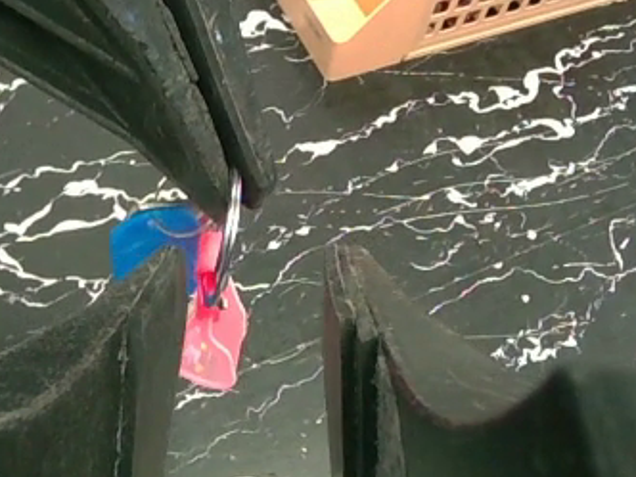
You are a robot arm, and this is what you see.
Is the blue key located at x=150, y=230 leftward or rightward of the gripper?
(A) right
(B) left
(B) left
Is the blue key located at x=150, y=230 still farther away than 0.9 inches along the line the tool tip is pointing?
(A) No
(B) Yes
(A) No
